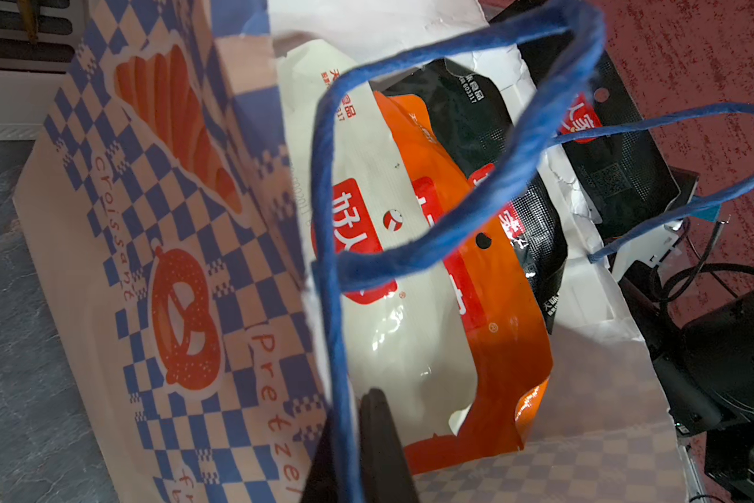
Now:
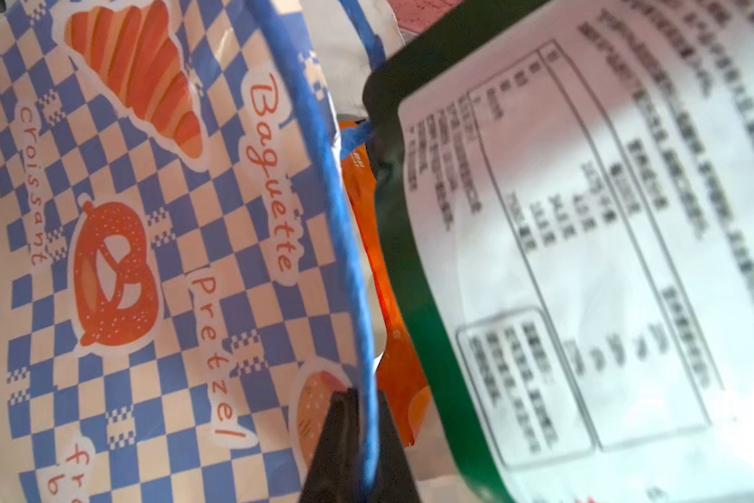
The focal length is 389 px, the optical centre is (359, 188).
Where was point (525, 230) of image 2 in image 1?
moved
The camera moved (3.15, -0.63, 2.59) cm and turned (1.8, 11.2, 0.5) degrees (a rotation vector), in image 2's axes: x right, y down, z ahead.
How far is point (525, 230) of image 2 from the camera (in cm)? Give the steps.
Match in image 1: it moved, so can't triangulate
Depth by eye ≈ 6.8 cm
